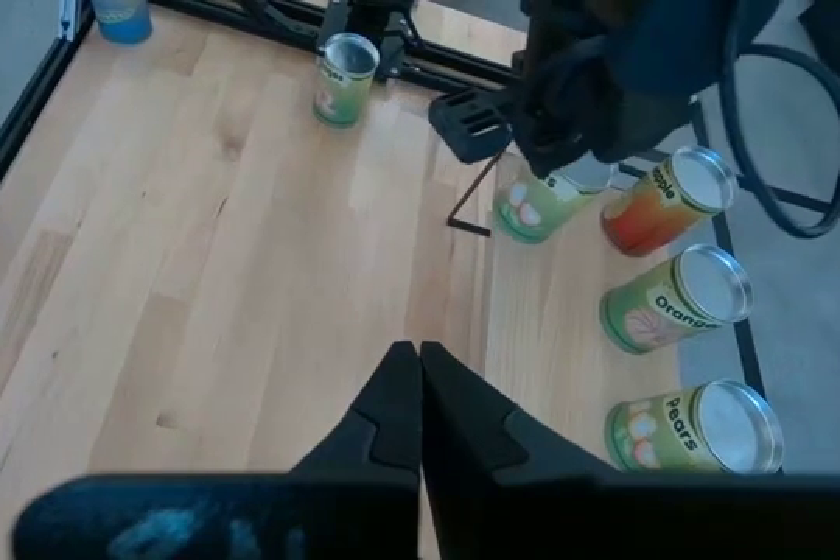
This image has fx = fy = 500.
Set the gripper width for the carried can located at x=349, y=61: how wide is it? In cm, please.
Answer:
6.5
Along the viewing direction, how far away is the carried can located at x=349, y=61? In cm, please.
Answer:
62.7
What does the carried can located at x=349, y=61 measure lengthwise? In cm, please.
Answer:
11.8
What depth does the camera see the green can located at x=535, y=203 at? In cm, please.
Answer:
46.4
